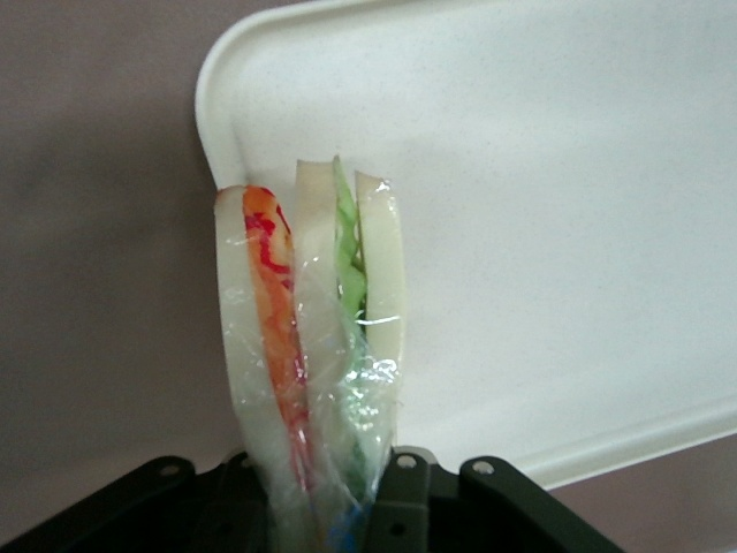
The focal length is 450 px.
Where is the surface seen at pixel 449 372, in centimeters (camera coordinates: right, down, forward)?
(4.1, 4.7, 23.5)

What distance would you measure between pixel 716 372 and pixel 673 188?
0.440 ft

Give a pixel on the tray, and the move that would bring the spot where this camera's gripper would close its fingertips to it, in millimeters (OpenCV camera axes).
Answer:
(553, 230), offset (99, -77, 50)

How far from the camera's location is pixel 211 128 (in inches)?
6.51

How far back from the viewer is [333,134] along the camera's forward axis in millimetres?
178

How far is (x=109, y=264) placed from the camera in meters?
0.184

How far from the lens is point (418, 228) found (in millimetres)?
200

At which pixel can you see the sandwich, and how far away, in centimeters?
[312,334], 10.5 centimeters

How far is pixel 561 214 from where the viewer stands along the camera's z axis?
0.691 feet

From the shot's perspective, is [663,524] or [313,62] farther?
[663,524]

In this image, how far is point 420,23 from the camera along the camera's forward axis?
0.550 ft

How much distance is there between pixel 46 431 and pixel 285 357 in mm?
178

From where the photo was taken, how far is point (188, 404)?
0.218 m

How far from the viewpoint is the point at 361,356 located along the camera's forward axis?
0.347 ft

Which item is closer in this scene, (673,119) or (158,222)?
(158,222)

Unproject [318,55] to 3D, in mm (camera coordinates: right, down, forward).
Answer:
(-20, -85, 166)

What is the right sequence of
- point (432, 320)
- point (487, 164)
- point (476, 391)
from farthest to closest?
point (476, 391), point (432, 320), point (487, 164)

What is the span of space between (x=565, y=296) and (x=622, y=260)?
0.034 m
